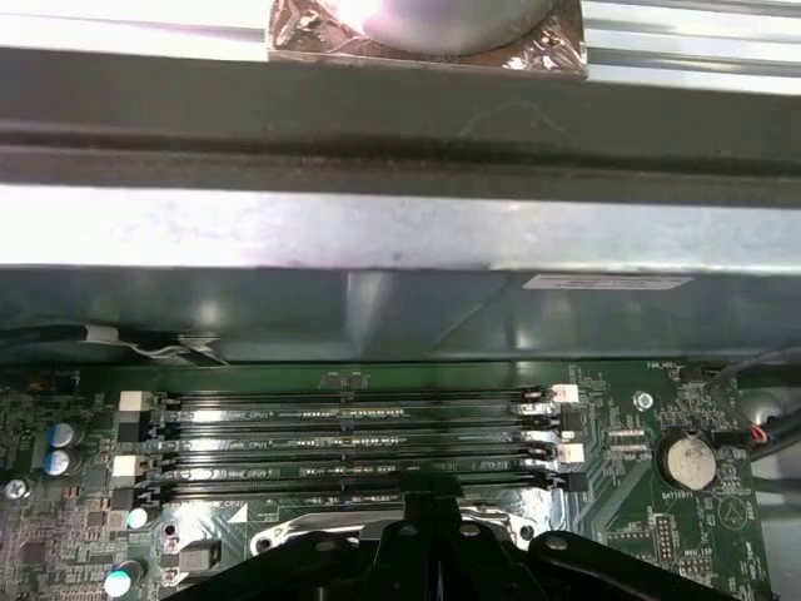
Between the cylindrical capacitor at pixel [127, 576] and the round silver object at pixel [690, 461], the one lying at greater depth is the round silver object.
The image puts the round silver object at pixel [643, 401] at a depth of 7.8 in.
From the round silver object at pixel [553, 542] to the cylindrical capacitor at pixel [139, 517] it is 5.2 in.
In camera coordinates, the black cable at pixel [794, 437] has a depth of 8.3 in.
